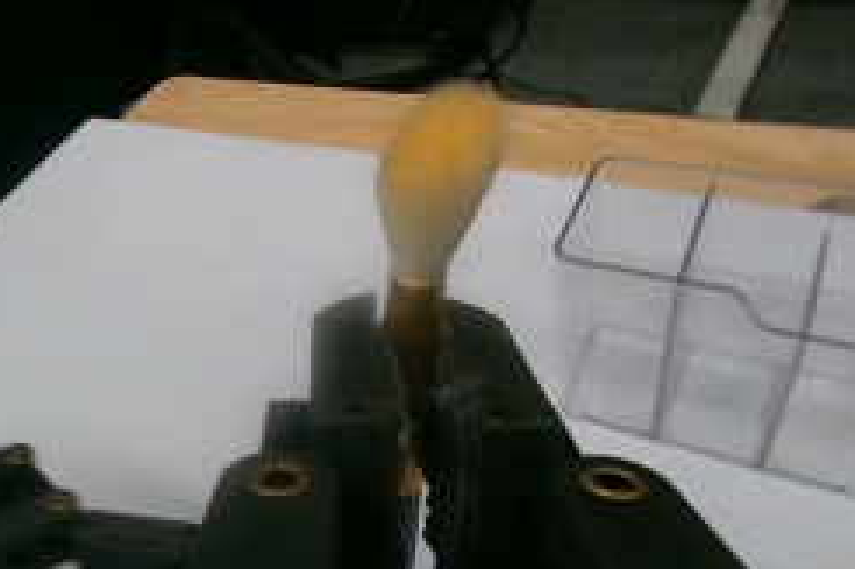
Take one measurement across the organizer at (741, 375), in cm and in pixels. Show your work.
Physical size ≈ 11.2 cm
Edges: (748, 462), (785, 178)
Size in the image = √((785 − 748)² + (462 − 178)²) = 286 px
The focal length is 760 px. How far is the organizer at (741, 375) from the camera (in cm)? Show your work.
Distance = focal length × physical size ÷ size in the image = 760 × 11.2 ÷ 286 = 29.8 cm
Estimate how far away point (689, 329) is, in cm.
27.0
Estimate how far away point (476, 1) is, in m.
1.66
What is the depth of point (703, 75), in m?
1.50
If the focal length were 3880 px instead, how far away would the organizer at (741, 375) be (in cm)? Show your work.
Distance = focal length × physical size ÷ size in the image = 3880 × 11.2 ÷ 286 = 151.9 cm
